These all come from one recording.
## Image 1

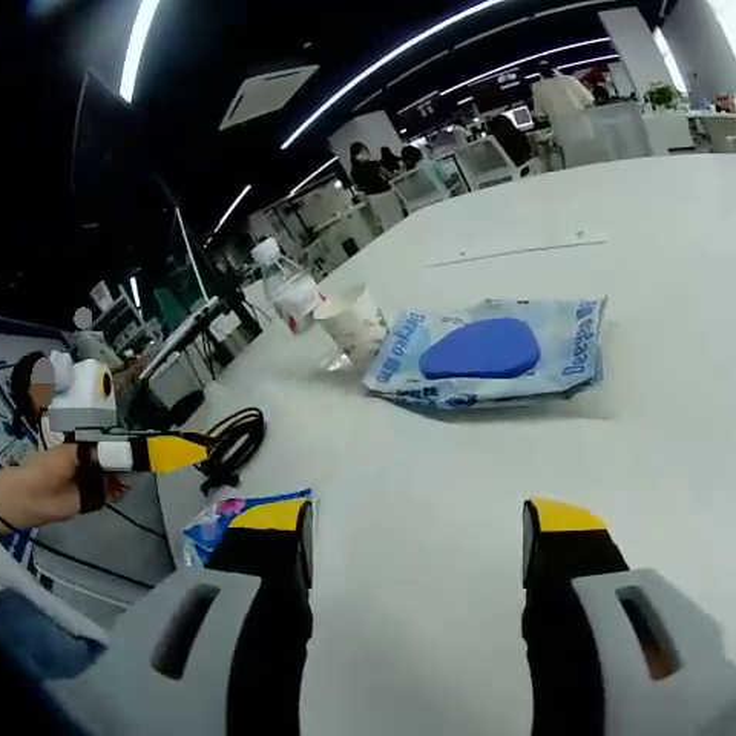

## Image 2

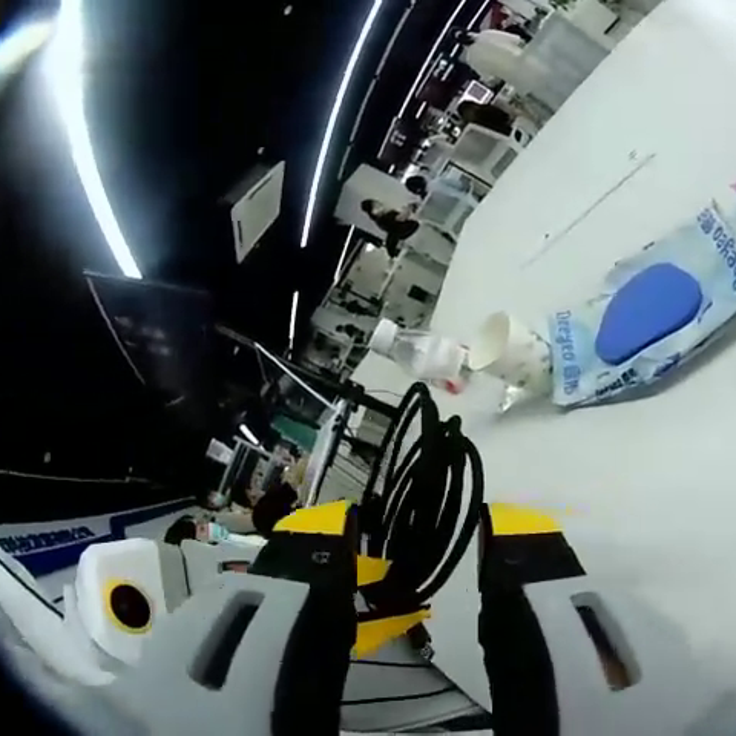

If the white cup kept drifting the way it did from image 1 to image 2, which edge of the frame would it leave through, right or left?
right
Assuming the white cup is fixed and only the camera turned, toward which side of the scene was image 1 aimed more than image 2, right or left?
right
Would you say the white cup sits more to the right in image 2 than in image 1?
yes
